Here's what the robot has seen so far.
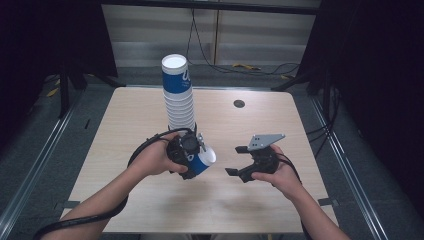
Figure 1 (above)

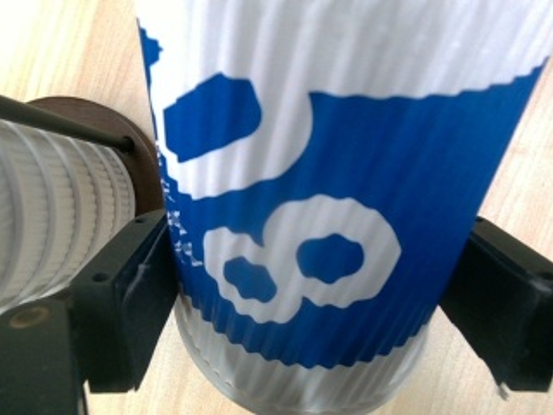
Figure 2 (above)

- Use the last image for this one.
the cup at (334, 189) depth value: 5.3 cm
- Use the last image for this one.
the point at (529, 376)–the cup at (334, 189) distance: 5.3 cm
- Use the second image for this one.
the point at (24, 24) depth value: 19.9 cm
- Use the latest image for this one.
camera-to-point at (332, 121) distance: 4.7 cm
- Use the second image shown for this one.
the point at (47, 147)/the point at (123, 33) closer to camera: the point at (47, 147)
